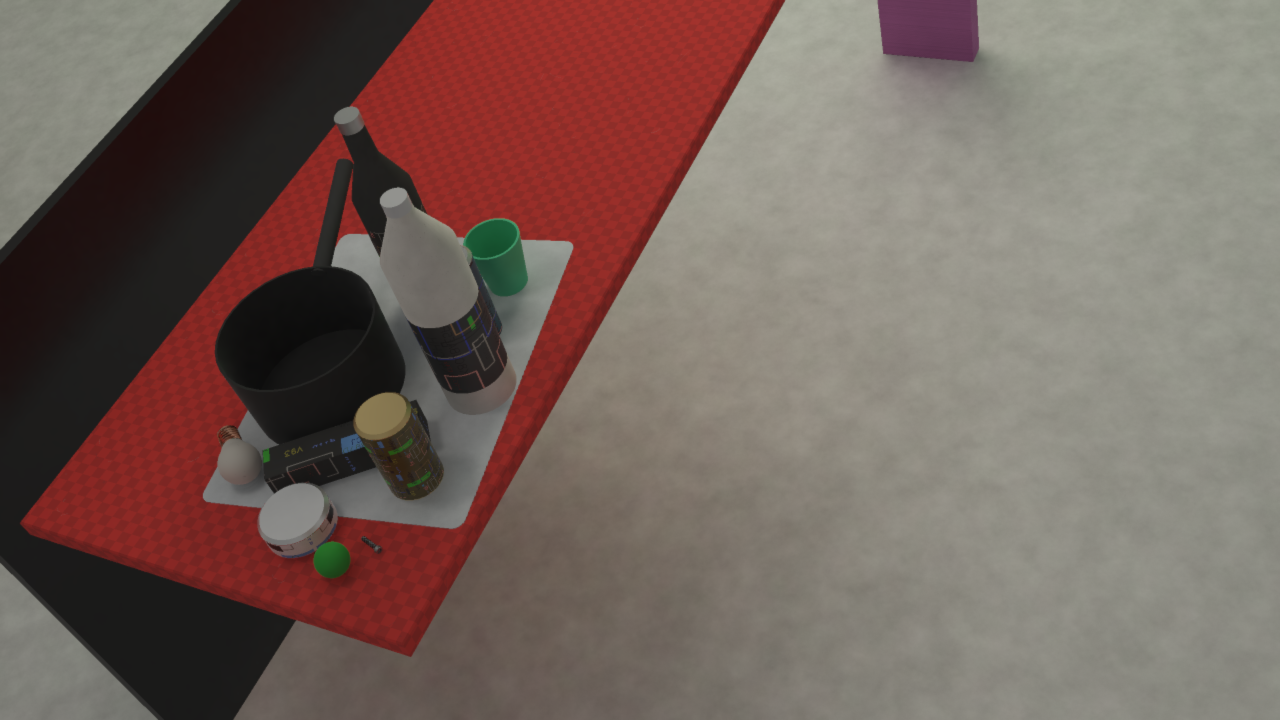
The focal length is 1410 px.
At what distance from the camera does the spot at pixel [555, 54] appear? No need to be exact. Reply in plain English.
Roughly 212 cm.
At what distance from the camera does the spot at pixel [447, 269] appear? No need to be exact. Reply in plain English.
Roughly 152 cm.
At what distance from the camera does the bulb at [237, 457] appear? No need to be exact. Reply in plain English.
Roughly 165 cm.
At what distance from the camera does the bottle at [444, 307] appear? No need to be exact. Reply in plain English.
Roughly 154 cm.
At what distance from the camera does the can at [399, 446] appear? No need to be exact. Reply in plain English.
Roughly 154 cm.
